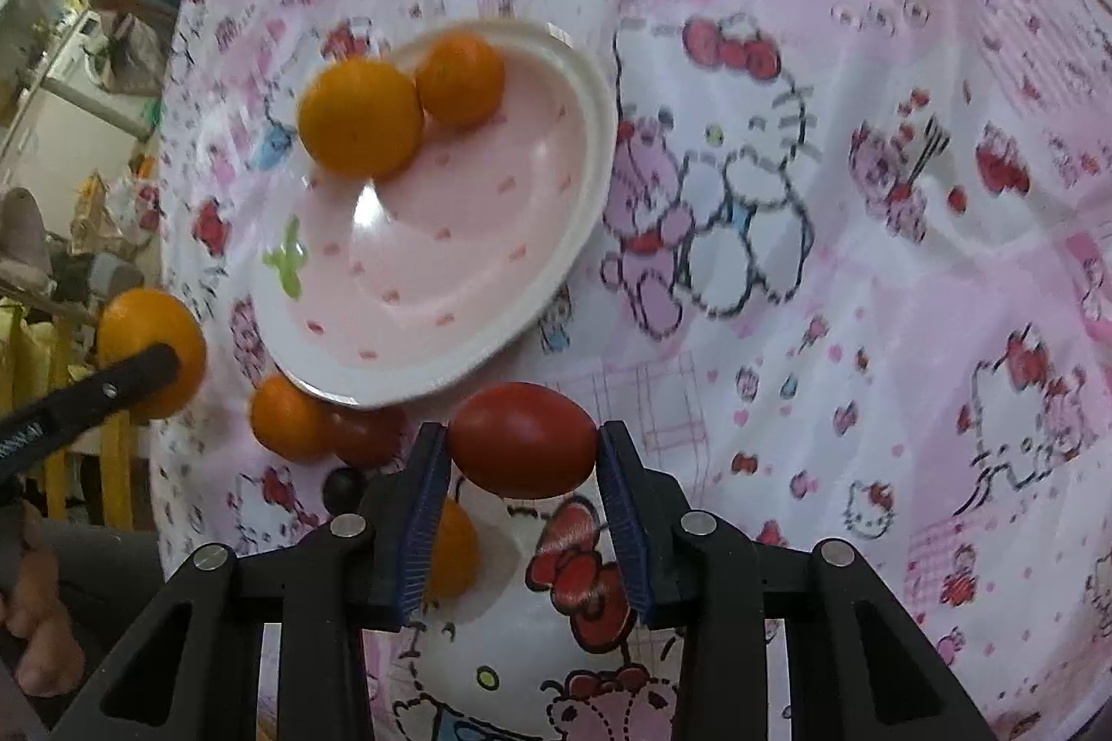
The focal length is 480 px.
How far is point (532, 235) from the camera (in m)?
0.188
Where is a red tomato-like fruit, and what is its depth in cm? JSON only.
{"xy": [518, 441], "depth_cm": 10.9}
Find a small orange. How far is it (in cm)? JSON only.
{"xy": [462, 68], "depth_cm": 19.4}
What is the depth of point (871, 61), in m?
0.137
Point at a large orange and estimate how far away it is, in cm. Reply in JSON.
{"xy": [359, 116], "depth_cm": 19.8}
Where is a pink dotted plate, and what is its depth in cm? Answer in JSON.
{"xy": [385, 291], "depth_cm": 21.7}
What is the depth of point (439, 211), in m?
0.216
